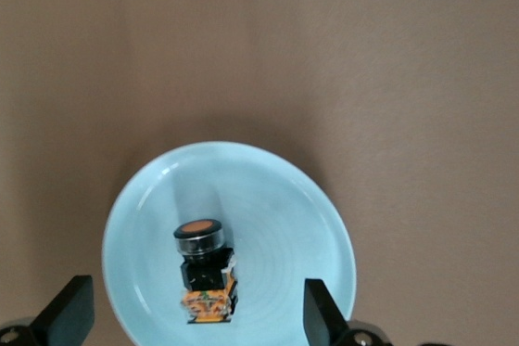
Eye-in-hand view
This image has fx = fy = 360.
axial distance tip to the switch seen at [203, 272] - 6.9 centimetres.
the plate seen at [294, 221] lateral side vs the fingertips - Right.
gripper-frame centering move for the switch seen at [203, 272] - Left 0.3 centimetres, down 2.4 centimetres.
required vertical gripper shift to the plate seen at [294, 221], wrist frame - Up 0.4 centimetres.
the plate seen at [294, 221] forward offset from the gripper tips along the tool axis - 8.8 centimetres.
